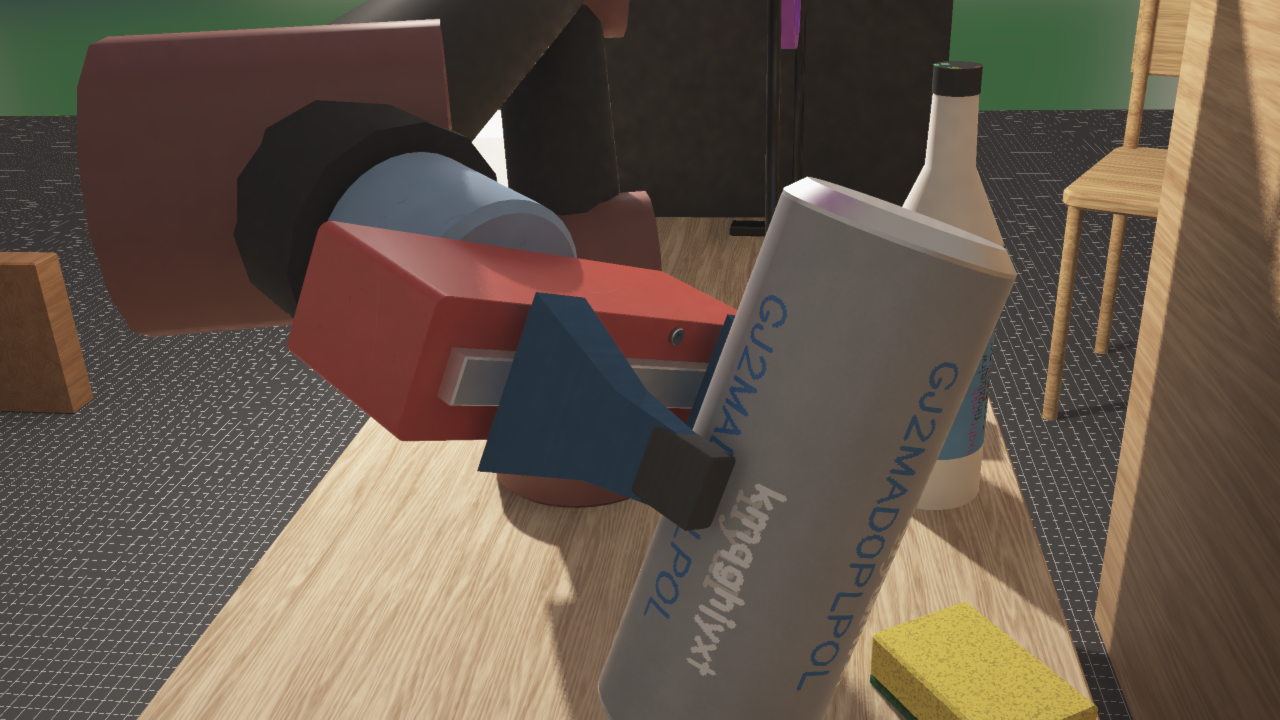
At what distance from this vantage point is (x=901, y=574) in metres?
0.73

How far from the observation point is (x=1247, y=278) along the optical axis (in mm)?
1125

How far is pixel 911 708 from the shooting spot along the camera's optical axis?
59.6cm

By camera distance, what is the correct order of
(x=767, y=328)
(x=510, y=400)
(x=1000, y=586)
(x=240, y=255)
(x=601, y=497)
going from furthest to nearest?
(x=601, y=497)
(x=1000, y=586)
(x=240, y=255)
(x=510, y=400)
(x=767, y=328)

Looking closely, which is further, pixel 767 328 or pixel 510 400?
pixel 510 400

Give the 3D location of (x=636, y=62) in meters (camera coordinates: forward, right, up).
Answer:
(1.397, -0.004, 0.368)

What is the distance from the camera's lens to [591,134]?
0.78 metres

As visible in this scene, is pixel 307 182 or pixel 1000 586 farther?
pixel 1000 586

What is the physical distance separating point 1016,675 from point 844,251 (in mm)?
431

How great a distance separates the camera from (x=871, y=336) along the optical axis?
224mm

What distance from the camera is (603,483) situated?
248mm

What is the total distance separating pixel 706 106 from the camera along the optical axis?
1407 mm

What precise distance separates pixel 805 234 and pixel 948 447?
1.904 ft

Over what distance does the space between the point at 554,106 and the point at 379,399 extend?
551 mm

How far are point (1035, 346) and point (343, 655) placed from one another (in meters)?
2.18

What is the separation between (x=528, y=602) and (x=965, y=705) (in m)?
0.28

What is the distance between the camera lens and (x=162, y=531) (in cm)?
195.7

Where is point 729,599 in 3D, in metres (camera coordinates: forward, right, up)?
(0.240, 0.019, -0.051)

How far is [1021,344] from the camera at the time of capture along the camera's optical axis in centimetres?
257.4

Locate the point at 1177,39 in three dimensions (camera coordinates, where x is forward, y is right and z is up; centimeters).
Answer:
(221.7, 105.4, 62.9)

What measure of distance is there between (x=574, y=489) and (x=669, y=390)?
508 mm

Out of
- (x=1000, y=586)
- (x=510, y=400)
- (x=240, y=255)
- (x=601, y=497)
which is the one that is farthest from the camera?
(x=601, y=497)
